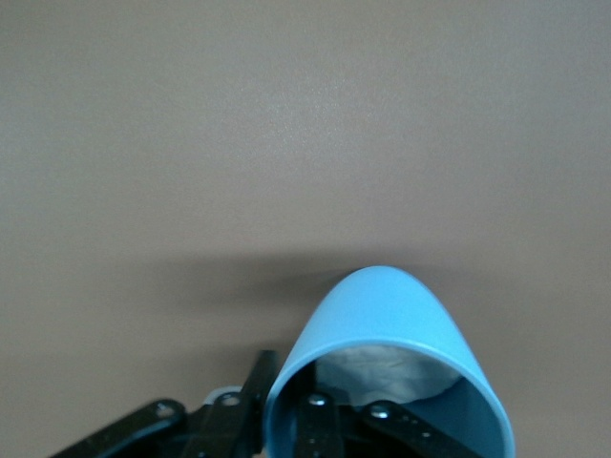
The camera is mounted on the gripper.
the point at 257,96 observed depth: 20 cm.
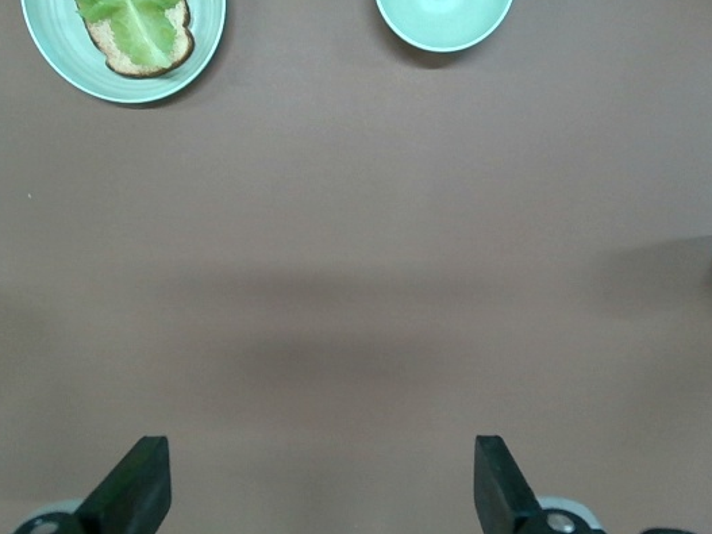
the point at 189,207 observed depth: 57 cm.
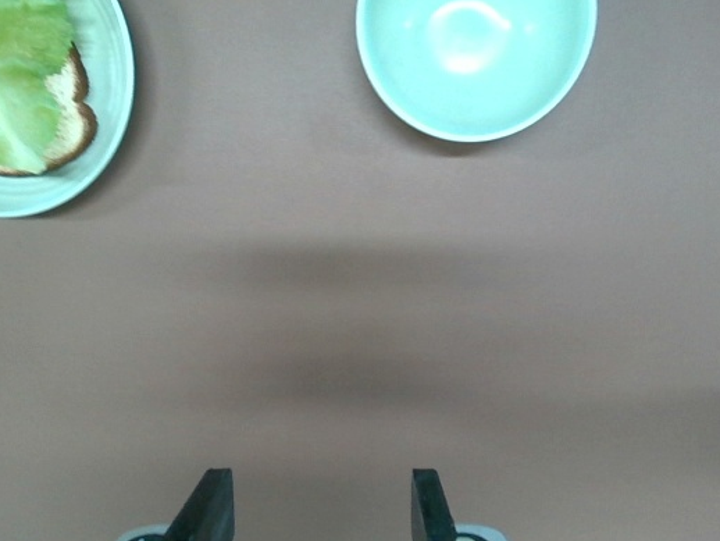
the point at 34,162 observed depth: 32 cm.
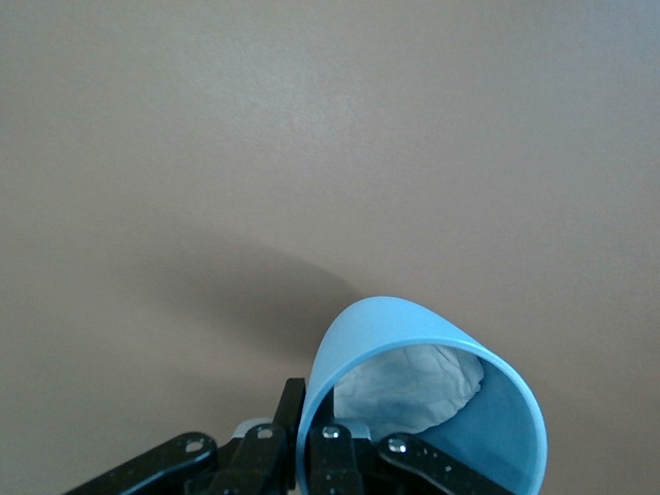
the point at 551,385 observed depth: 26 cm.
